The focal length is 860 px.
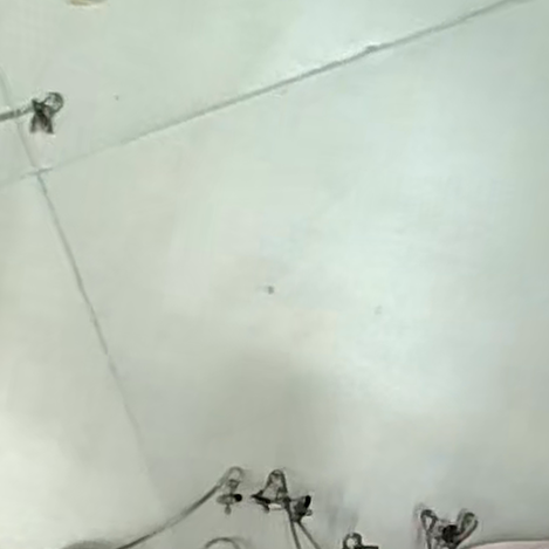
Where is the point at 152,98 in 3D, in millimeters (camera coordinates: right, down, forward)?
(-90, -127, 684)

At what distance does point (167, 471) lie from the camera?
0.656 meters

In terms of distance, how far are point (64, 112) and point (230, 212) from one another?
0.462 feet

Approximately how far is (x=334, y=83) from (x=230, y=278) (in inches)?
6.45

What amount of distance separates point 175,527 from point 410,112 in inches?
14.28

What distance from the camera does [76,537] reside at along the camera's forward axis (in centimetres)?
64.9

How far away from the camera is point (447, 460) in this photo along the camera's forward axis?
0.661 m

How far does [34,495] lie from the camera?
65.5 cm

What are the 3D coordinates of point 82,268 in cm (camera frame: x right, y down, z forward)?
(-14.5, -0.2, 67.1)

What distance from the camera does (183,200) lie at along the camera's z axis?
67.9 centimetres

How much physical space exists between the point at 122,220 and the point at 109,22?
0.471 feet

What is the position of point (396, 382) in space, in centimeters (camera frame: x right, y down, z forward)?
(9.5, 8.4, 66.4)

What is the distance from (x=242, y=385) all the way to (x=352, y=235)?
0.142m

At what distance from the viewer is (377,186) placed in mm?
669

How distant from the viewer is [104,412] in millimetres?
664

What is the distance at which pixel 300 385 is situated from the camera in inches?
25.99

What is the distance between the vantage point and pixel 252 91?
2.243 ft

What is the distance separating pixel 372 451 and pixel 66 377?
244 millimetres
